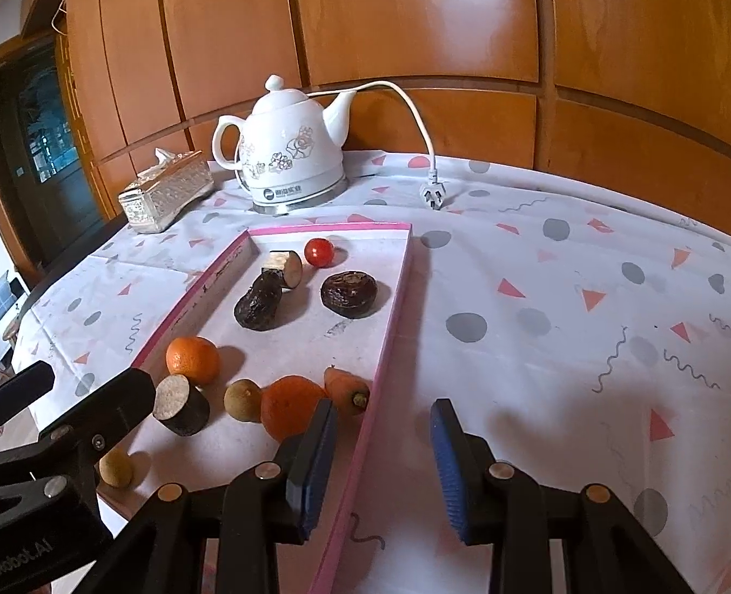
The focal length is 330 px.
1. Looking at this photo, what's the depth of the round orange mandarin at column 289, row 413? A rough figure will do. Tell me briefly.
I'd say 160 millimetres.
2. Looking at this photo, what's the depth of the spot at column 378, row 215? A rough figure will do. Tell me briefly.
I'd say 361 millimetres.
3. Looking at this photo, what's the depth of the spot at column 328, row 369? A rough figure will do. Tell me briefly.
I'd say 207 millimetres.
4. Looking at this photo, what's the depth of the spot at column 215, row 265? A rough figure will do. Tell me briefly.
I'd say 306 millimetres.
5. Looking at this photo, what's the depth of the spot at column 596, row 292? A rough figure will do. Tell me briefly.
I'd say 252 millimetres.
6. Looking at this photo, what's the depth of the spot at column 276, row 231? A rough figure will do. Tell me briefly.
I'd say 344 millimetres.
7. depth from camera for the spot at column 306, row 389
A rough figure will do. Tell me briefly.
About 167 millimetres.
